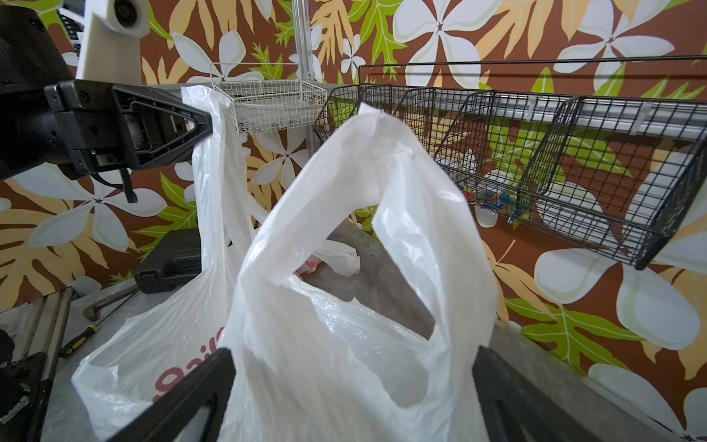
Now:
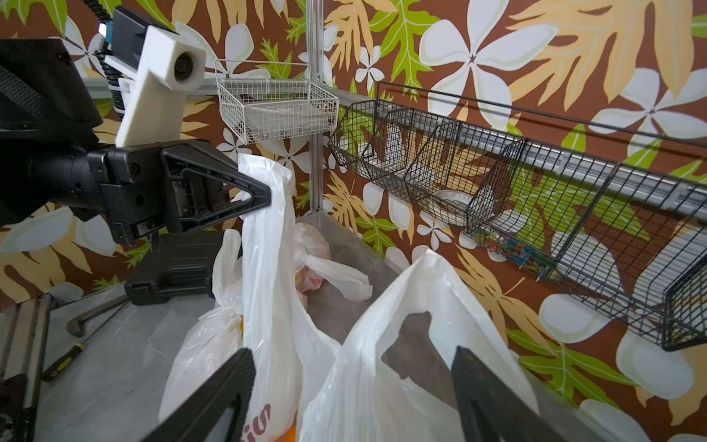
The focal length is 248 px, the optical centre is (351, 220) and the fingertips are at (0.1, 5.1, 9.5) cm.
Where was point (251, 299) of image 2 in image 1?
[205, 223]
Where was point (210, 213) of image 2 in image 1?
[161, 145]
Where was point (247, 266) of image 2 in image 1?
[199, 194]
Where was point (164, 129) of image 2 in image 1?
[121, 75]
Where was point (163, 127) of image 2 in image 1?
[120, 74]
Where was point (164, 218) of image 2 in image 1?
[123, 155]
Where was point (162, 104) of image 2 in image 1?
[115, 50]
